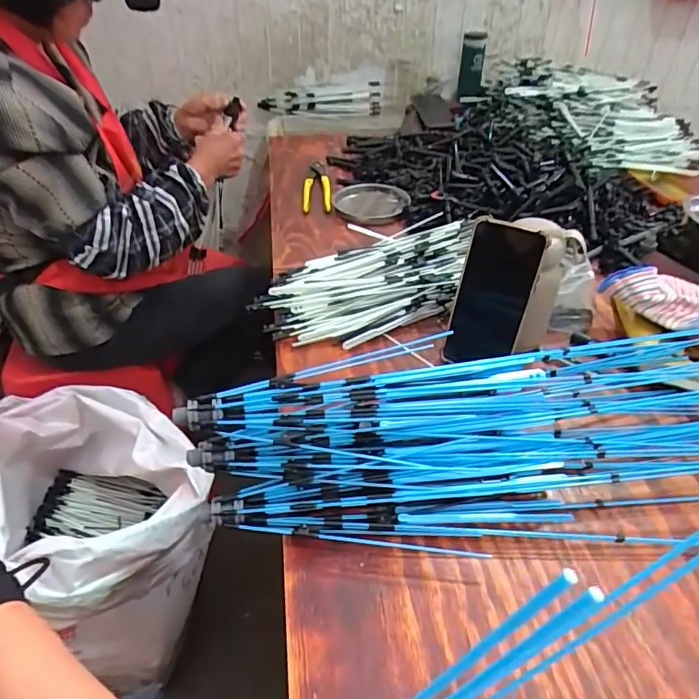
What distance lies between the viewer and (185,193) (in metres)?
0.807

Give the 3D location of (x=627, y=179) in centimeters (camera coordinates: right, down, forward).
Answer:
(54.0, -33.1, 98.5)

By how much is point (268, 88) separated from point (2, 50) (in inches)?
27.65

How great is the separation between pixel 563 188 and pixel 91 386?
860 mm

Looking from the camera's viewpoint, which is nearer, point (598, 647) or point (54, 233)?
point (598, 647)

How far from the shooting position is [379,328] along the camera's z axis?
612 millimetres

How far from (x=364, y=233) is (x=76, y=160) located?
428 millimetres

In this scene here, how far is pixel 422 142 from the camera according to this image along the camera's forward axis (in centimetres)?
108.4

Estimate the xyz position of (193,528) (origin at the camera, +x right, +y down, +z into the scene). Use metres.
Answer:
(-0.243, 0.280, 0.789)

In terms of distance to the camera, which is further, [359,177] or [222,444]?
[359,177]

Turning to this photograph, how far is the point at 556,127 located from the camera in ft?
3.553

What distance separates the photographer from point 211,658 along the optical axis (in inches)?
40.48

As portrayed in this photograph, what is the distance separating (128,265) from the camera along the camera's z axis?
80.2cm

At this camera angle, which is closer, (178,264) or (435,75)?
(178,264)

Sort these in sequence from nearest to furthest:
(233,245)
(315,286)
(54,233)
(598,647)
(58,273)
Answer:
(598,647), (315,286), (54,233), (58,273), (233,245)

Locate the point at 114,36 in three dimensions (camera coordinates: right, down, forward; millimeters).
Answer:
(-440, -584, 946)

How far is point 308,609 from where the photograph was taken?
377 mm

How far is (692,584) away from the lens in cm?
39.0

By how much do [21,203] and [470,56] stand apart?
1.133 m

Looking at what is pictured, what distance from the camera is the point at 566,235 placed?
52.7 cm

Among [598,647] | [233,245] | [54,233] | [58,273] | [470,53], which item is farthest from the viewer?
[233,245]

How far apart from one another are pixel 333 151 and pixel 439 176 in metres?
0.329

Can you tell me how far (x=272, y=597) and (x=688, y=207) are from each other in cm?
105.9
